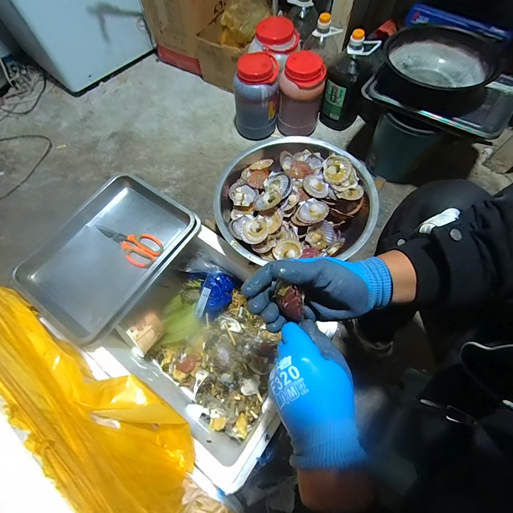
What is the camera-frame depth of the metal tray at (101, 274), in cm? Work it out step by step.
Opposite edges: (44, 317), (166, 195)
Actual size across the line of sight ≈ 42.9 cm
Size in pixels = √((166 − 44)² + (317 − 195)²) = 173 px
Focal length ≈ 260 px
Depth = focal length × actual size ÷ size in pixels = 260 × 42.9 ÷ 173 = 64.5 cm
